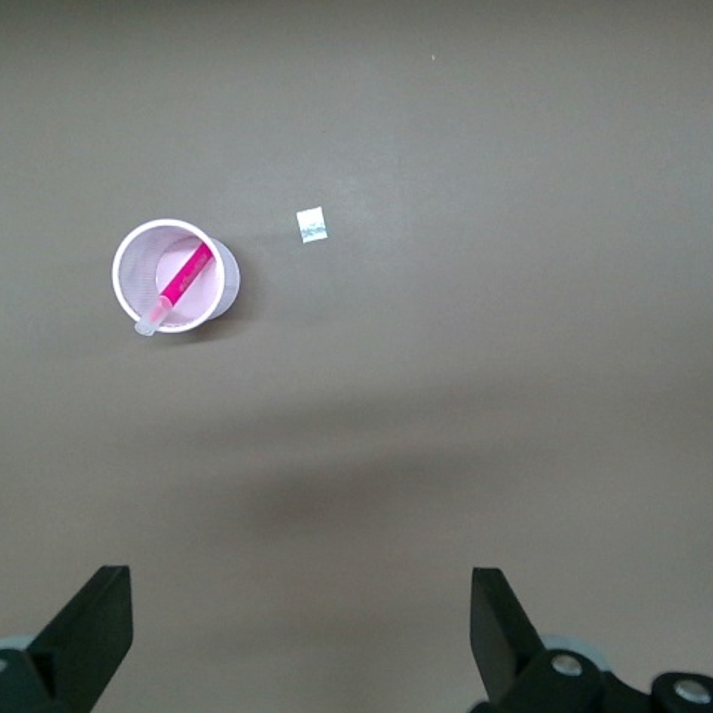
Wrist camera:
(1) if the hand moves 540 mm straight ahead, does it still fall short of the pink marker seen at <173, 293>
Solution: No
(2) In which lateral direction, left or right, does the pink marker seen at <173, 293> sit relative to the gripper?
Solution: I'd say left.
(3) In 3D, how far are the fingertips from the small white scrap seen at <311, 222>?
Solution: The small white scrap seen at <311, 222> is 424 mm away.
(4) As the gripper's camera sees it, which way, up or down, to aim at the pink marker seen at <173, 293>?
Solution: Go up.
